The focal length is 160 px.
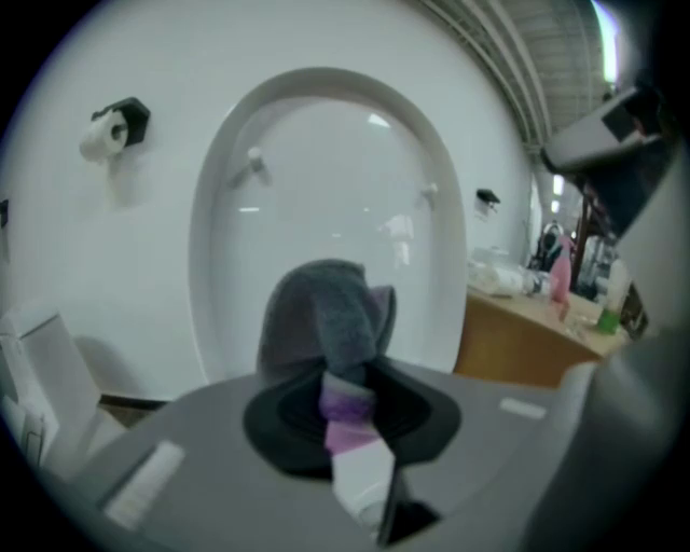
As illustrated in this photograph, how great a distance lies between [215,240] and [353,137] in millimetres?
223

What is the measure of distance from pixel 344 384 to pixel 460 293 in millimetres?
259

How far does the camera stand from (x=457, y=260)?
242 millimetres

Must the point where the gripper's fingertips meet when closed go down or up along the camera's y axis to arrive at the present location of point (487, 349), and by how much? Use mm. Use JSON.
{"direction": "down", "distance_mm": 79}

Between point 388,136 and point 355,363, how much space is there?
29.8cm

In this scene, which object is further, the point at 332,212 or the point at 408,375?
the point at 332,212

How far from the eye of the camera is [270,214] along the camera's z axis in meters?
0.171

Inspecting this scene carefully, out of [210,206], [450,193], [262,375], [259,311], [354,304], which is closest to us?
[262,375]

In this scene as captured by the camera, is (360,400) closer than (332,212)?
Yes

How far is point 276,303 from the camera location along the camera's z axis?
0.349 feet

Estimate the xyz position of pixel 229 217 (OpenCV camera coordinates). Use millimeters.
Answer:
(-128, -65, 153)

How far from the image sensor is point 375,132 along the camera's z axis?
196 millimetres

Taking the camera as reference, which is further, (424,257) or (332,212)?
(424,257)

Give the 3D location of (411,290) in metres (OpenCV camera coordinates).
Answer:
(0.111, 0.024, 0.261)

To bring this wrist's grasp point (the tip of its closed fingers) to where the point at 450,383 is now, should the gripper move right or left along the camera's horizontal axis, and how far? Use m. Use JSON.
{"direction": "right", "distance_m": 0.041}

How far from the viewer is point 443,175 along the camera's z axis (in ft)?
0.739

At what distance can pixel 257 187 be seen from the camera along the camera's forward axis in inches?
6.23

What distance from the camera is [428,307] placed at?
0.272 metres

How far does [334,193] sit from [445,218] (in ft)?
0.632

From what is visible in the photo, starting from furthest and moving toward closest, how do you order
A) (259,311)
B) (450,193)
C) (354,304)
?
1. (450,193)
2. (259,311)
3. (354,304)

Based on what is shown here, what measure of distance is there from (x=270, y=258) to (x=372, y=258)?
0.451 feet

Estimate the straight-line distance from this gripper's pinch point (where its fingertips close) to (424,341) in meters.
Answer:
0.230

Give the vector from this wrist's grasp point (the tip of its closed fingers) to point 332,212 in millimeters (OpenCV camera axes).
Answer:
(-24, -134, 90)

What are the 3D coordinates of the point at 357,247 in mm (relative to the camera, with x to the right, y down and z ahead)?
(17, -39, 220)

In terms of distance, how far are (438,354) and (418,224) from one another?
23.8 cm

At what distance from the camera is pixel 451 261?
25.0cm

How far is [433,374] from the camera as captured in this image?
69mm
